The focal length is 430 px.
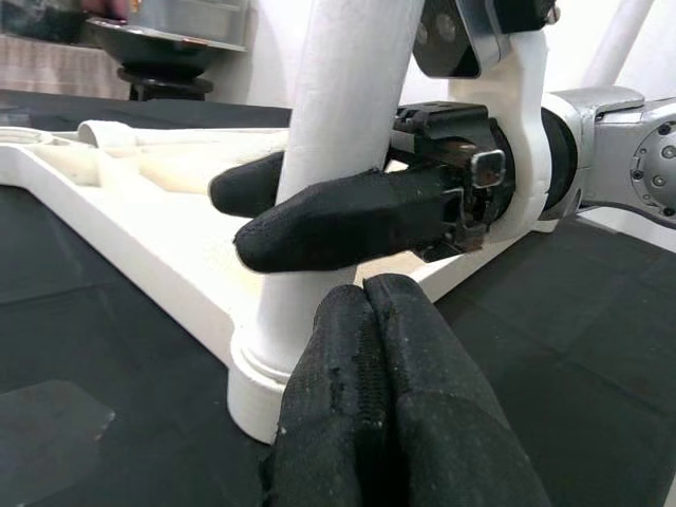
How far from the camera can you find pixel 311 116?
0.133 m

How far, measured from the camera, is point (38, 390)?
18.1cm

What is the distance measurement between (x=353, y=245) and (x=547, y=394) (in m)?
0.206

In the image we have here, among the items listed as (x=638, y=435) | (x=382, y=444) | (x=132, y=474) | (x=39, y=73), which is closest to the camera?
(x=382, y=444)

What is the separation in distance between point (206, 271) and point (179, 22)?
1.082 metres

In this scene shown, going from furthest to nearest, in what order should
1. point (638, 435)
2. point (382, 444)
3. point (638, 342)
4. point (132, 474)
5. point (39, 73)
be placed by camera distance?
point (39, 73) → point (638, 342) → point (638, 435) → point (132, 474) → point (382, 444)

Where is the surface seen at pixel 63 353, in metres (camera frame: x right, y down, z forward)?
(-0.131, 0.047, 0.203)

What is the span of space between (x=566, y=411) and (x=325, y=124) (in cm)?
22.9

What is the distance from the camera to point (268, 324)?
6.34 inches

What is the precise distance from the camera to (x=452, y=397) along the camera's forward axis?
60mm

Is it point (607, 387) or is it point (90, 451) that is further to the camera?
point (607, 387)

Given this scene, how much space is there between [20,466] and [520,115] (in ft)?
0.719

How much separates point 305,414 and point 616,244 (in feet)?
2.195

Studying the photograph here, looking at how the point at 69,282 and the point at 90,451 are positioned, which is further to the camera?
the point at 69,282

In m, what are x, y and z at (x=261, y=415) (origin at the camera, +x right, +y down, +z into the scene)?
(-0.033, 0.065, 0.174)

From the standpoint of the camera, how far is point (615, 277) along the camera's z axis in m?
0.480

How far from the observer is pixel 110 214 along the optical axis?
0.268 metres

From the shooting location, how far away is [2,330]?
0.207 meters

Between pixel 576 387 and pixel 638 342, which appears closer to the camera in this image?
pixel 576 387

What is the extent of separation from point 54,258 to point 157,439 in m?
0.162

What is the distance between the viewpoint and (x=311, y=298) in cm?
14.5

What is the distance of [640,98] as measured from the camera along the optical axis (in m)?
0.191

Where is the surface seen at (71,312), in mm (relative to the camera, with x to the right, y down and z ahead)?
(-145, 31, 230)
